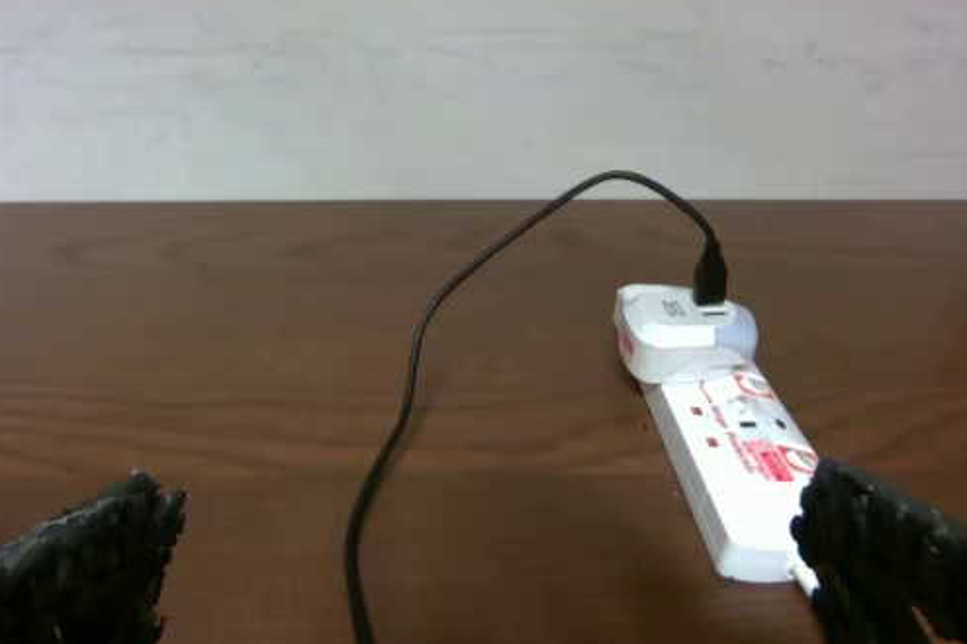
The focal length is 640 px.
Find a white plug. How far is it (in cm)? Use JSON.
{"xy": [740, 451], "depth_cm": 29.8}
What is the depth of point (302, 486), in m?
0.314
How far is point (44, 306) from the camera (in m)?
0.453
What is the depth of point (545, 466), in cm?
32.5
